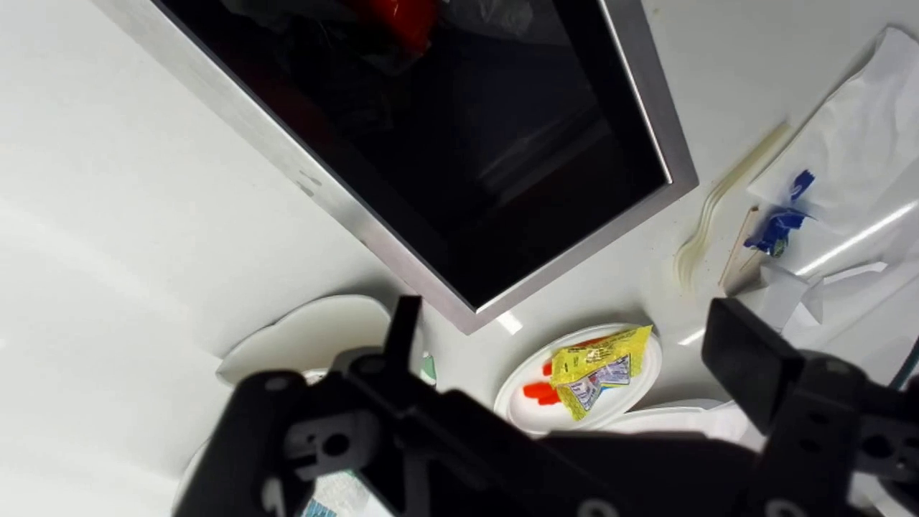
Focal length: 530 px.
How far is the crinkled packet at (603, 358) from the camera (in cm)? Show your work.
True size: about 9.2 cm
Edge pixels: (558, 393), (648, 325)
Size in pixels = sqrt((648 - 558)^2 + (393 - 325)^2) = 113 px
Distance from the camera = focal length * true size / size in pixels = 530 * 9.2 / 113 = 43.2 cm
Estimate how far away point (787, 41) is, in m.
0.295
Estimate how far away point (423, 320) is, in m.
0.352
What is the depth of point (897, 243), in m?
0.459
